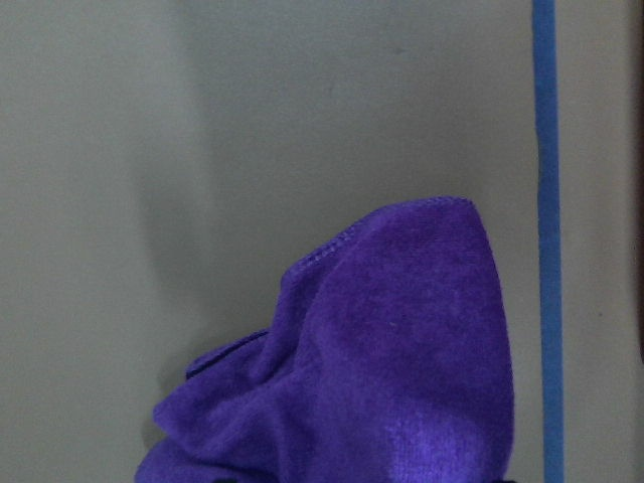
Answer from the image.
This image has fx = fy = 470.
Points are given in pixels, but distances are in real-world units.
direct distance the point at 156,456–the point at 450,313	0.143 metres
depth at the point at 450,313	0.173 metres
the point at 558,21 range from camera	0.199 metres
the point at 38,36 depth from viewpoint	0.200 metres
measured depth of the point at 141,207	0.211 metres
